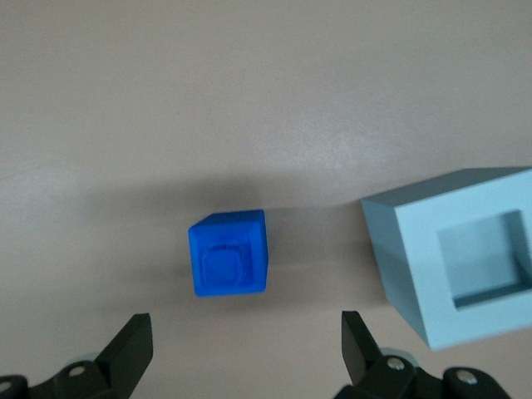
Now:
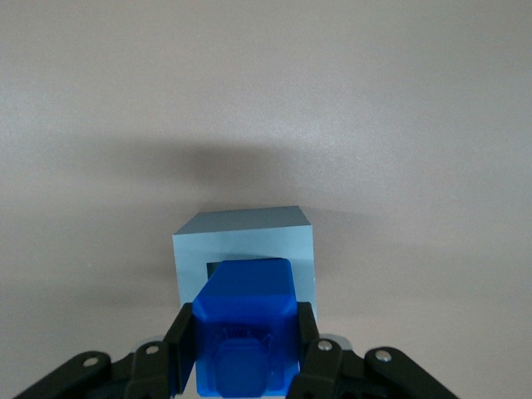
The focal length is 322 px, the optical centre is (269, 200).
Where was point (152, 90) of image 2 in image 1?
[292, 83]
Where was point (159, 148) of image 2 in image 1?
[309, 141]
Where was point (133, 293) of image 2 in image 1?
[306, 302]
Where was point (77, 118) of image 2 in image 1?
[220, 128]
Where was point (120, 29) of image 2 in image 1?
[249, 30]
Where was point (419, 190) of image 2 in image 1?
out of view
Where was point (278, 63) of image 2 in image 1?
[417, 28]
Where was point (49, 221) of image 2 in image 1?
hidden
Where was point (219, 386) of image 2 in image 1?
moved
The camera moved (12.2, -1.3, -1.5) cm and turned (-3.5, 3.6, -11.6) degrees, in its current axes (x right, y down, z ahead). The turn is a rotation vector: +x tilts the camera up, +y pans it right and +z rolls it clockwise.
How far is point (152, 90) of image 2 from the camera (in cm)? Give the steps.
In image 1: (292, 83)
Lens distortion: small
Without the rotation = (292, 83) rotated by (3.5, -3.6, 11.6) degrees = (298, 66)
Shift in x = 298 − 152 = 146 px
Pixels from centre = 298 − 269 = 29 px
Depth = (focal length × move right − pixels from centre × move ahead) / shift = (322 × 12.2 − 29 × (-1.5)) / 146 = (3928.4 − (-43.5)) / 146 = 3971.9 / 146 = 27.2 cm
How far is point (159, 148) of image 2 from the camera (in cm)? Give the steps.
In image 1: (309, 141)
Lens distortion: small
Without the rotation = (309, 141) rotated by (3.5, -3.6, 11.6) degrees = (302, 128)
Shift in x = 302 − 159 = 143 px
Pixels from centre = 302 − 269 = 33 px
Depth = (focal length × move right − pixels from centre × move ahead) / shift = (322 × 12.2 − 33 × (-1.5)) / 143 = (3928.4 − (-49.5)) / 143 = 3977.9 / 143 = 27.8 cm
